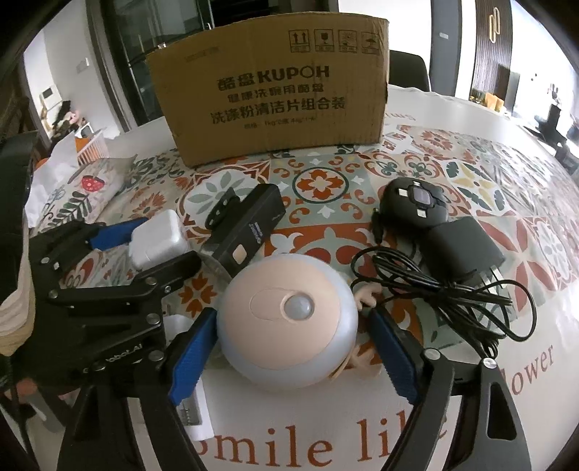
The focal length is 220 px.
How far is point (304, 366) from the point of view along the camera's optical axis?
3.33 inches

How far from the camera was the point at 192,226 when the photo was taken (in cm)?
17.9

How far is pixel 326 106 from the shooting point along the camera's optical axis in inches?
7.41

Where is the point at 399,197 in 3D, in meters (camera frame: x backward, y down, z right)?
(-0.138, -0.036, 0.073)

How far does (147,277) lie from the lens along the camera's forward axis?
105 mm

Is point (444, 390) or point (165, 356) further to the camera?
point (165, 356)

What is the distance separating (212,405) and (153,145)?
42.7 centimetres

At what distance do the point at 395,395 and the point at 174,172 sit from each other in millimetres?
309

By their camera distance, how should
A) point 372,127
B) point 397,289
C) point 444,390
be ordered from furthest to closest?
point 372,127 → point 397,289 → point 444,390

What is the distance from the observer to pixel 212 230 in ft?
0.498

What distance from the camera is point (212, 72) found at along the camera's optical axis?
146mm

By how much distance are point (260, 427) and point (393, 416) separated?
2.77 inches

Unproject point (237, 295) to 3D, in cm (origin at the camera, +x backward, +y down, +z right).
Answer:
(-10.2, 2.1, -2.6)

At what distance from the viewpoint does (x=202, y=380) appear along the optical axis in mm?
106

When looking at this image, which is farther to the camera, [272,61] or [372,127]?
[372,127]

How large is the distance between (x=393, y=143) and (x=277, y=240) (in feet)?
0.649

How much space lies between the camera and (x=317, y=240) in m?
0.156

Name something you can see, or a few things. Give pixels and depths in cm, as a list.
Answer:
- round night light [288, 319]: 9.2 cm
- black bike light [250, 225]: 14.0 cm
- black mouse-shaped gadget [416, 203]: 13.3 cm
- black power adapter [460, 250]: 10.6 cm
